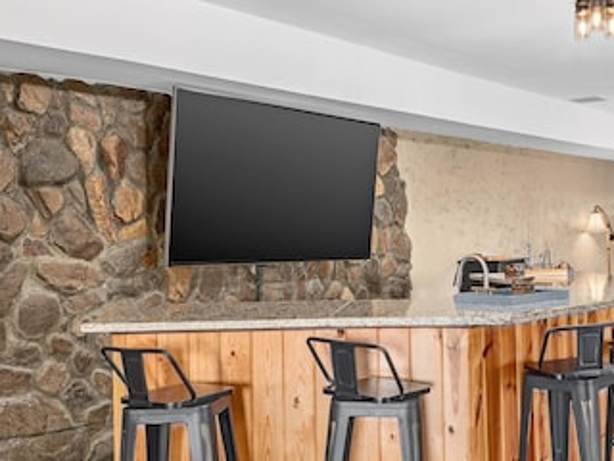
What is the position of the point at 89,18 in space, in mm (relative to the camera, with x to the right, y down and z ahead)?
(-972, -957, 3796)

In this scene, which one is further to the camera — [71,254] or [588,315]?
[71,254]

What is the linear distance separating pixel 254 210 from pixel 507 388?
2020mm

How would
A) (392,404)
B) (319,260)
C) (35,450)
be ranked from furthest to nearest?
(319,260), (35,450), (392,404)

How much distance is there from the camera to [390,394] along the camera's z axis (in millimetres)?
2744

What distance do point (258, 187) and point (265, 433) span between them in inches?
73.8

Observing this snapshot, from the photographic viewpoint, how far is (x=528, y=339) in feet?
11.1

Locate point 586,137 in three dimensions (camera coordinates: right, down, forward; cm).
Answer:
(262, -88, 734)

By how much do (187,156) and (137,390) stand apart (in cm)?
179

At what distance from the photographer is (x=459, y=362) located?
301cm

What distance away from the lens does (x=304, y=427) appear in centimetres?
313

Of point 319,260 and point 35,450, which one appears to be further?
point 319,260

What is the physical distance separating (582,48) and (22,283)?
12.0 feet

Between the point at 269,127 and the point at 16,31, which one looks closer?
the point at 16,31

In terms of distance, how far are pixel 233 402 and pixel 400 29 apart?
252cm

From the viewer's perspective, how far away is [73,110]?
4445mm

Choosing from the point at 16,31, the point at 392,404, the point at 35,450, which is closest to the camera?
the point at 392,404

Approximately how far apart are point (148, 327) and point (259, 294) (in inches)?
83.1

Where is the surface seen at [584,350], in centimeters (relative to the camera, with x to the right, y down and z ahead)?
(108, 47, 303)

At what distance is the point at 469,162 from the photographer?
7.11 metres

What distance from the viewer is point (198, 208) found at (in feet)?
14.7

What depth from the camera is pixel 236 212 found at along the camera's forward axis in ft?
15.2

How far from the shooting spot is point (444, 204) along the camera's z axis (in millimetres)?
6784
